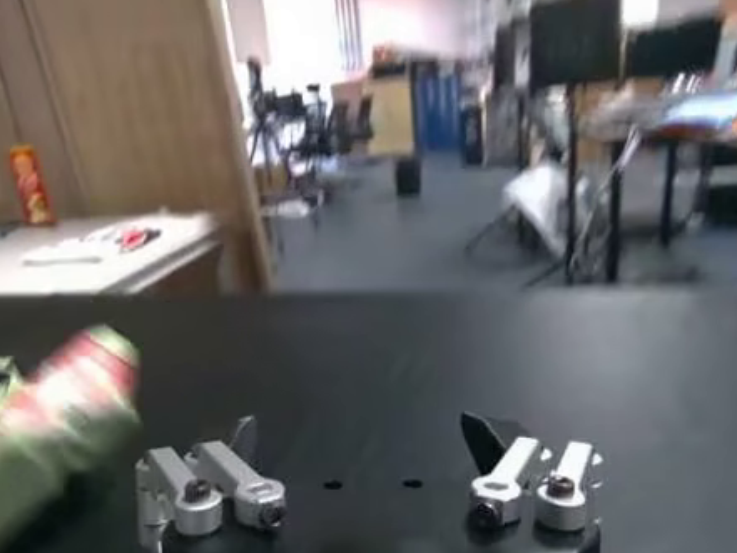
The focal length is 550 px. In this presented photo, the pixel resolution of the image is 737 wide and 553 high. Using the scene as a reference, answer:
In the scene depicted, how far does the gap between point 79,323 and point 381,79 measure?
7220mm

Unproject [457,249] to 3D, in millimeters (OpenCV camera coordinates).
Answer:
(559, -167, 3578)

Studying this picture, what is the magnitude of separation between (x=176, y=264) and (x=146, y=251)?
7.7 centimetres

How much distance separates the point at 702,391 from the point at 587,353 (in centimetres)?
9.0

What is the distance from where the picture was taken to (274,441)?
1.313 ft

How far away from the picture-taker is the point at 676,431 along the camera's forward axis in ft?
1.205

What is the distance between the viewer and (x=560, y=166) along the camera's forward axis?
3897 mm

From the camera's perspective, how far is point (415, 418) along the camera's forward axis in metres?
0.411

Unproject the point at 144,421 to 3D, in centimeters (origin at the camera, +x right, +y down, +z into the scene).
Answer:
(-18.7, 12.1, 44.2)

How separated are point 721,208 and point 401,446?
388.0 cm

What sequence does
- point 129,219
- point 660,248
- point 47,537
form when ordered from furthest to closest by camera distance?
point 660,248, point 129,219, point 47,537

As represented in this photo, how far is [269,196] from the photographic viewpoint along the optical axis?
540.2cm

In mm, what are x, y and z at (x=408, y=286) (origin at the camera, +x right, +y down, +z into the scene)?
(213, 58, 3039)

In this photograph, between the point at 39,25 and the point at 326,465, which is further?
the point at 39,25

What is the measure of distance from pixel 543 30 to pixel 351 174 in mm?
4946

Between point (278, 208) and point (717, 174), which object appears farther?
point (278, 208)

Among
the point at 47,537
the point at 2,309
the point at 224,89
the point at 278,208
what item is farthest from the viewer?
the point at 278,208

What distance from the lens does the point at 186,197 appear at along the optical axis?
5.231 feet

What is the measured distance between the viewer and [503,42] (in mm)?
2916

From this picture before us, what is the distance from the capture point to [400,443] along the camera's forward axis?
38.4 centimetres

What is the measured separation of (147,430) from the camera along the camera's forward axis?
428mm

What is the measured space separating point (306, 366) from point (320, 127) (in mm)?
6324
